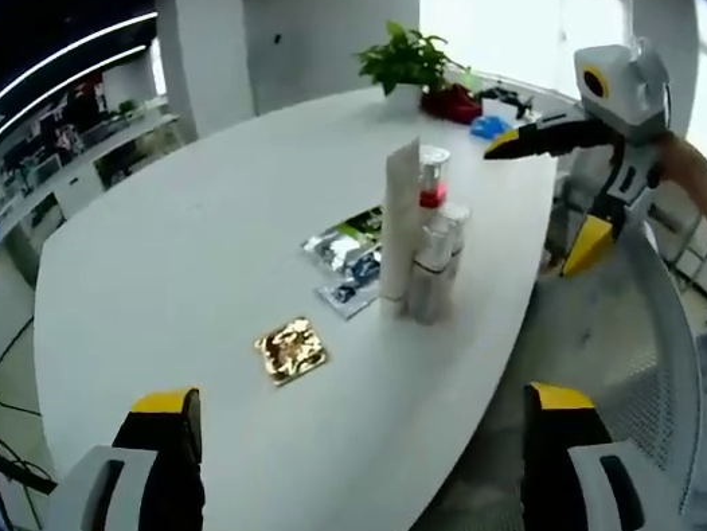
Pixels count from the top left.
When the white table seen at column 191, row 248 and the potted plant seen at column 413, row 62 are compared by distance to the camera, the closer is the white table.
From the gold foil sachet seen at column 289, row 348 to the white table seen at column 191, row 248 it is 27 cm.
The distance separating the tall white tube seen at column 401, row 221 and the potted plant seen at column 413, row 62 is roughly 89 cm.
Relative to the camera, the tall white tube seen at column 401, row 221 sits at a depth of 22 cm.
